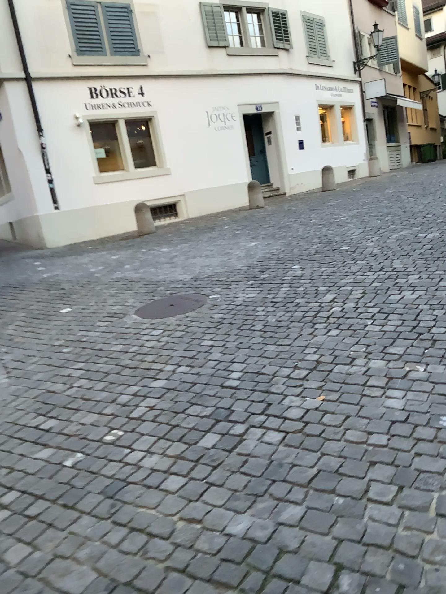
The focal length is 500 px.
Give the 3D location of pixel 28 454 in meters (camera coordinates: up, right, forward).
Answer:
(-0.90, -1.06, 2.71)

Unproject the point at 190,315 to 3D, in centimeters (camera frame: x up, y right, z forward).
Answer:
(-23, -29, 452)

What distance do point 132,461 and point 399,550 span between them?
1301mm

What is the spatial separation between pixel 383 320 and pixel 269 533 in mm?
2109

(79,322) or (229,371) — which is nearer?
(229,371)

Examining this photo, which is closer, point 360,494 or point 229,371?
point 360,494

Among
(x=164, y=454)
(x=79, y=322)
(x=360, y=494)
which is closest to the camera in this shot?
(x=360, y=494)

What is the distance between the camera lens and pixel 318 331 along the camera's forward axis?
3.56 metres

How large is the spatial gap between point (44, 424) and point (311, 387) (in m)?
1.62

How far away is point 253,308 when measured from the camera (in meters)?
4.37

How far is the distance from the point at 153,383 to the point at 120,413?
398 mm

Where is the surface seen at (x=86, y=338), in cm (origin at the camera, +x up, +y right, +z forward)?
(-43, -122, 446)

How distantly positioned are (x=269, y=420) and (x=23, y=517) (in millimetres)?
1223

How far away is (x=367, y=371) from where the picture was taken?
9.39ft

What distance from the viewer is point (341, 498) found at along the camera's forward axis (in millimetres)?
1896

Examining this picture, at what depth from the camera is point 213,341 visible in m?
3.81

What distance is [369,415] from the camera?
242cm

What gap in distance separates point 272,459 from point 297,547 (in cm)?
54

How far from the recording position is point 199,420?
2699mm

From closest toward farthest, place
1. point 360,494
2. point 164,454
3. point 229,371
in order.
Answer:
point 360,494 < point 164,454 < point 229,371

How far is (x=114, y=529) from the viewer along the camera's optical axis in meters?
1.99

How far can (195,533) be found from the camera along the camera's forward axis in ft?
6.16
